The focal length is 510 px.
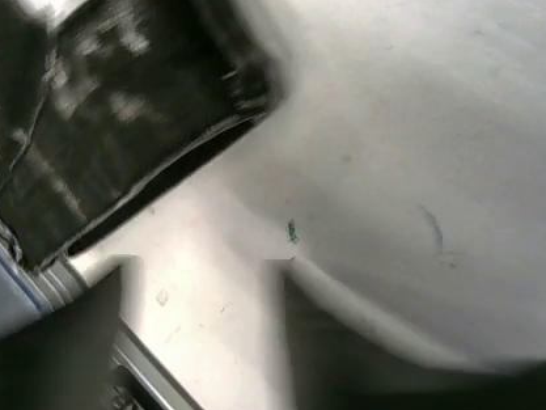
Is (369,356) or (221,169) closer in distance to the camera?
(369,356)

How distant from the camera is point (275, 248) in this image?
0.542ft

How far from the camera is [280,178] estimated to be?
149 mm

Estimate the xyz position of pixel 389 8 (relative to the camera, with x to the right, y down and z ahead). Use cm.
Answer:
(2.3, -3.9, 10.6)

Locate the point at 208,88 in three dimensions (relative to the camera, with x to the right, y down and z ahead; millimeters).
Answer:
(-16, -28, 125)

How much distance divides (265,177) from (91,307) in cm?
6.8

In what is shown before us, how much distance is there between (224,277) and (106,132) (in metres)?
0.07

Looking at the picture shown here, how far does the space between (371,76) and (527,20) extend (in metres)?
0.03

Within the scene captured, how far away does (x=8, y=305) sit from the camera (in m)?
0.47

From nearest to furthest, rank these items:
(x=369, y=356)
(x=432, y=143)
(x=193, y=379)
(x=369, y=356) < (x=432, y=143) < (x=193, y=379)

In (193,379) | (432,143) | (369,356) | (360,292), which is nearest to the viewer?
(369,356)

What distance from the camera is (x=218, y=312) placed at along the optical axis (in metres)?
0.21

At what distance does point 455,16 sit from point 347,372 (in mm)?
68

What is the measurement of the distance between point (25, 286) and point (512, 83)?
1.276 feet

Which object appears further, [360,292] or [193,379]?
[193,379]

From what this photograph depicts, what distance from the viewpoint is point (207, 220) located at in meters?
0.18

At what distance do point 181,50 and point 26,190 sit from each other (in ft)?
0.35

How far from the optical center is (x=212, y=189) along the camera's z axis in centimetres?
17.1

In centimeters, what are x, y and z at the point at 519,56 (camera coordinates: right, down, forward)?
(4.4, -2.6, 9.6)

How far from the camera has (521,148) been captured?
0.10 m

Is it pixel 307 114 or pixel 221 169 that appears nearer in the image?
pixel 307 114

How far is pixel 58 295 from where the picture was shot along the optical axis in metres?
0.35

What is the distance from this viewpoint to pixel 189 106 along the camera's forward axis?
0.13 metres
